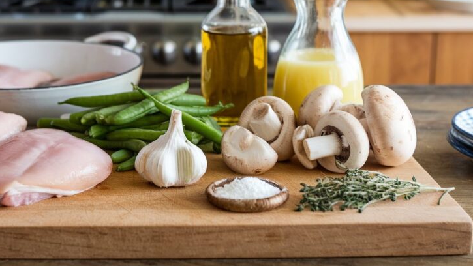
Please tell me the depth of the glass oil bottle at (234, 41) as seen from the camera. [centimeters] ~121 centimeters
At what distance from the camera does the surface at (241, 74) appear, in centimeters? ~123 centimeters
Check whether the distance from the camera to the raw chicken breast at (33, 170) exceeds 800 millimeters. yes
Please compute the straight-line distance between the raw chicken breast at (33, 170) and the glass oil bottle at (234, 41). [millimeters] ~279 millimeters
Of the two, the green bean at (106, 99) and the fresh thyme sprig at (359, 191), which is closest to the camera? the fresh thyme sprig
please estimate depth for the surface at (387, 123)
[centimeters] ~108 centimeters
